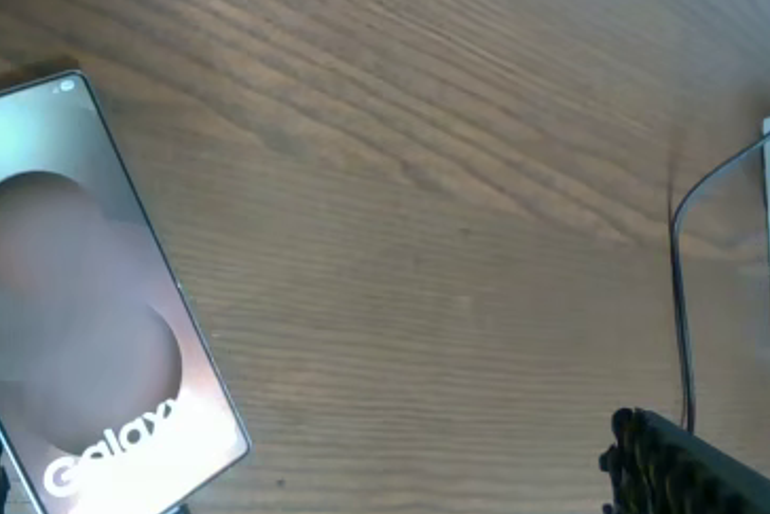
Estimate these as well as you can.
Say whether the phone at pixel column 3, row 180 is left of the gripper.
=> yes
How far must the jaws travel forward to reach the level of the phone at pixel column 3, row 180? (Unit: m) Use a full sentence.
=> Moving straight along its axis, the tool tip reaches the level of the phone at pixel column 3, row 180 after 0.144 metres.
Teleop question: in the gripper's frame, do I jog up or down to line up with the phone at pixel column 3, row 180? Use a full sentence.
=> To aim directly at the phone at pixel column 3, row 180, the end effector must shift, in its own frame, down.
